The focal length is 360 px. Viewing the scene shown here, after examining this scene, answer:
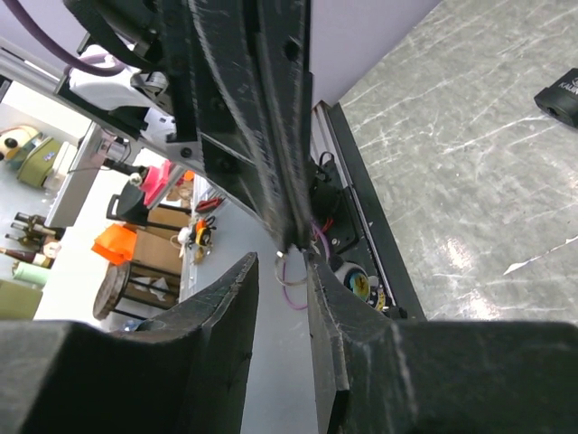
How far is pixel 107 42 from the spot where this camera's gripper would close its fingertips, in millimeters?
169

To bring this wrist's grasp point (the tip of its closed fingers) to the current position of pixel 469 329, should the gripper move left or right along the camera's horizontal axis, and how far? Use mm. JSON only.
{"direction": "right", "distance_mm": 22}

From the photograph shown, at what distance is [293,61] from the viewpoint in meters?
0.147

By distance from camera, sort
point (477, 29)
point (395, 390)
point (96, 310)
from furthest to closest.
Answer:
point (96, 310) > point (477, 29) > point (395, 390)

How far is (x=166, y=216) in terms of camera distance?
215.5 cm

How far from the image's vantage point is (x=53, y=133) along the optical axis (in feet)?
8.898

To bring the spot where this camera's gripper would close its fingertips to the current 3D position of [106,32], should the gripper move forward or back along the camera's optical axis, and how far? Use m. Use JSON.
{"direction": "forward", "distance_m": 0.053}

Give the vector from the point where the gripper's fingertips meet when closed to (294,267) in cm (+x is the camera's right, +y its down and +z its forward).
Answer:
(0.4, 7.6, 49.7)

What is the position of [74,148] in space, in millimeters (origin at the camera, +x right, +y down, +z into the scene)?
(-1765, -529, 2808)

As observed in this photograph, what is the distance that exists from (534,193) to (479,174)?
7.2 cm

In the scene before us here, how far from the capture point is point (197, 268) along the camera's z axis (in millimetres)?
951

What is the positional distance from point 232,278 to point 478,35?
61.0 cm

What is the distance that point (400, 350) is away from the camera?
0.032m

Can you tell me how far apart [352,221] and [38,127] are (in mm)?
2999

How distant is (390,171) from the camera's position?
57.1cm

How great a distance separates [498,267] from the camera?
1.279 feet

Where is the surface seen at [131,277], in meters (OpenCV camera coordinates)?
(-1.024, 0.386, 2.203)

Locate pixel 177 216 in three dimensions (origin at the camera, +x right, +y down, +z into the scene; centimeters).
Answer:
(-73.7, 0.9, 221.0)

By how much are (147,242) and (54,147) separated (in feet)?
3.900

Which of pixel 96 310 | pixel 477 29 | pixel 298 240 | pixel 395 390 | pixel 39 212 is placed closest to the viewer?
pixel 395 390

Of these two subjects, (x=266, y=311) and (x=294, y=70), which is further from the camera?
(x=266, y=311)

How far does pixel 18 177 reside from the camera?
255.0 centimetres

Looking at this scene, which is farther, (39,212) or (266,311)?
(39,212)

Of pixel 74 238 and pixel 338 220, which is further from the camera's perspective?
pixel 74 238

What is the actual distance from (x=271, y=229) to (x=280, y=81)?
5.9cm

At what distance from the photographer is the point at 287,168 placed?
5.25 inches

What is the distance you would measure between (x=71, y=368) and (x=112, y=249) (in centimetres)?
249.7
